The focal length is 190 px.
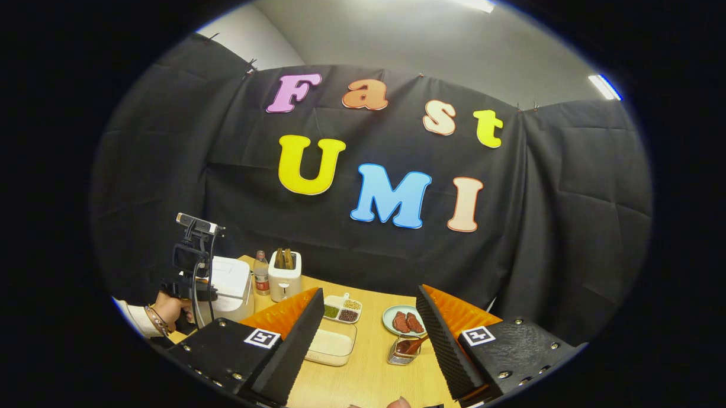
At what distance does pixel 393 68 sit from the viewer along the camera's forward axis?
821mm

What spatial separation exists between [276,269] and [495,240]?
104.5cm

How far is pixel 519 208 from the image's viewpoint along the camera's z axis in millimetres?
749

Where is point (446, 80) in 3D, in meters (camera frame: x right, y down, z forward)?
(0.483, -0.840, 0.819)

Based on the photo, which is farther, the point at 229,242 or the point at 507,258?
the point at 229,242

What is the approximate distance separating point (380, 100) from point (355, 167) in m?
0.42

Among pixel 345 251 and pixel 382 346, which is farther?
pixel 345 251

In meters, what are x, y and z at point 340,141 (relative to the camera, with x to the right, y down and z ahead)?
(-0.106, -0.326, 0.833)

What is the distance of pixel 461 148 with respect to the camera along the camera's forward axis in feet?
2.73

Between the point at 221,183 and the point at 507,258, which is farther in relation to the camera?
the point at 221,183

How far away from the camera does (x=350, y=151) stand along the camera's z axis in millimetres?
848

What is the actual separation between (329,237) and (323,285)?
0.854 ft

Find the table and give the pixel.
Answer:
(368, 378)

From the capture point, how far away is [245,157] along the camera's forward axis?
835mm

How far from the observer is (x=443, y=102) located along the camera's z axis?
2.714 feet

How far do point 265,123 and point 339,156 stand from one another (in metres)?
0.47

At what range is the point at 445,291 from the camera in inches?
33.77

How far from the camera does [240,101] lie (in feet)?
2.61
